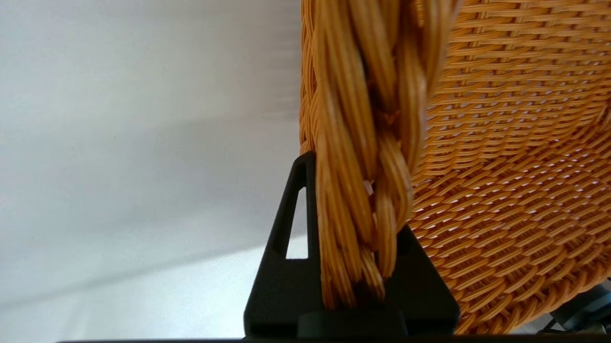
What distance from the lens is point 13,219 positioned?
159 mm

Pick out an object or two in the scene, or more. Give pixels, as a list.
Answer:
- orange weave [501,190]

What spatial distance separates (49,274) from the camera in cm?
18.7

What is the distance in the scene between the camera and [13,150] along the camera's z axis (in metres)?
0.140

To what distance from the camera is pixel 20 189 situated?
15.1 centimetres

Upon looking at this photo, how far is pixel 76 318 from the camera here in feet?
0.710

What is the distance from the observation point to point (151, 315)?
0.793ft
